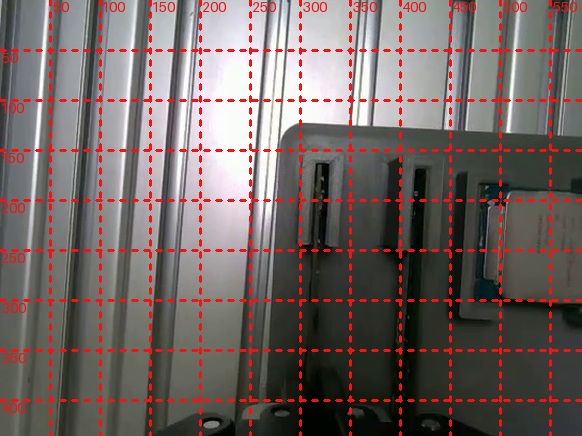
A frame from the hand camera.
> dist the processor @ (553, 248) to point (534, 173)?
1.3 in
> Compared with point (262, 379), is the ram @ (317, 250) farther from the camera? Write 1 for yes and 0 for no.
0
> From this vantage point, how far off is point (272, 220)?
7.2 in
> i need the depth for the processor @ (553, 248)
6.3 in
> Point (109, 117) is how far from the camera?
7.2 in
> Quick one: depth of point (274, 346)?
6.9 in
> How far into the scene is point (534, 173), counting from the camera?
6.8 in
